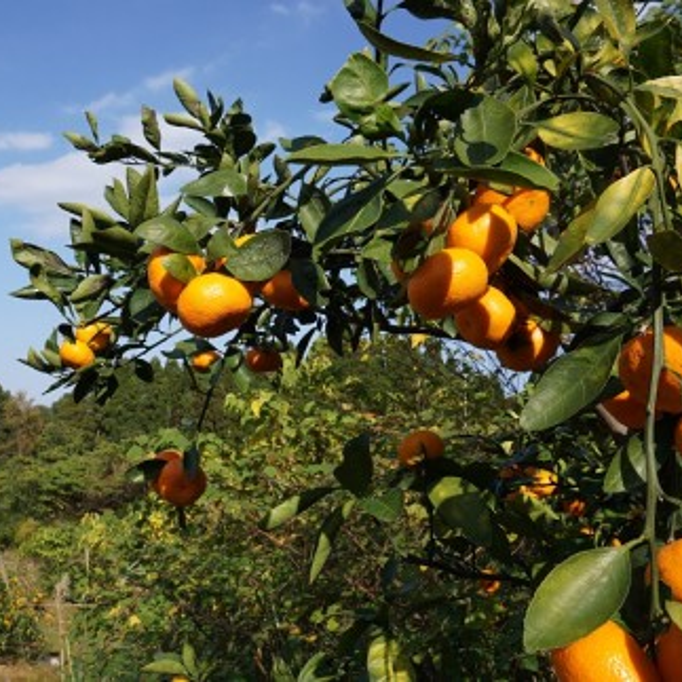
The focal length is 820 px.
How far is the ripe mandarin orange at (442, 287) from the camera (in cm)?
59.0
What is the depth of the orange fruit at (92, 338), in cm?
110.9
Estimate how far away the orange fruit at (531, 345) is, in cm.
81.4
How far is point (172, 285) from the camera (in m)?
0.73
